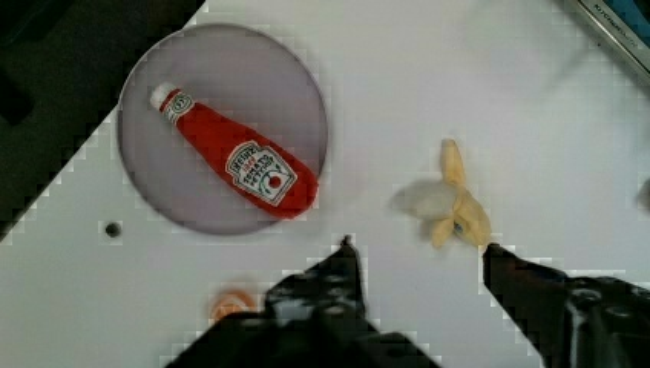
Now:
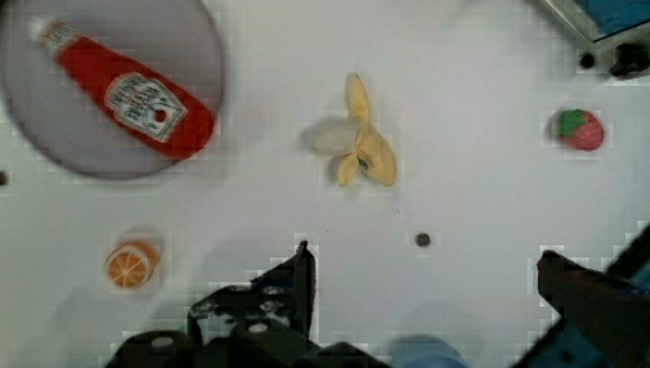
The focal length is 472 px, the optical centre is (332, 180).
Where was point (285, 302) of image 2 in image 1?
on the gripper
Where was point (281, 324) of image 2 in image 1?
on the gripper
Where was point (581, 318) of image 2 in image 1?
on the gripper
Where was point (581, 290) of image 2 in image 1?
on the gripper
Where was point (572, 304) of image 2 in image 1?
on the gripper
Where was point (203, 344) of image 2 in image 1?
on the gripper
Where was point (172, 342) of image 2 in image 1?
on the gripper
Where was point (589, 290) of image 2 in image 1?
on the gripper
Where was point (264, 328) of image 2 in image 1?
on the gripper
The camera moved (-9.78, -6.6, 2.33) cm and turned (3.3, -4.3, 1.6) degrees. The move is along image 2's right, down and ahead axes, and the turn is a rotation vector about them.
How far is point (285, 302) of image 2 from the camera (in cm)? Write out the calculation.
Same point in image 1: it moves with the camera, so can't triangulate
Estimated depth ≈ 11.6 cm
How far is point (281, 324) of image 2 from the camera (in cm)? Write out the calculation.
Same point in image 1: it moves with the camera, so can't triangulate
Estimated depth ≈ 10.4 cm
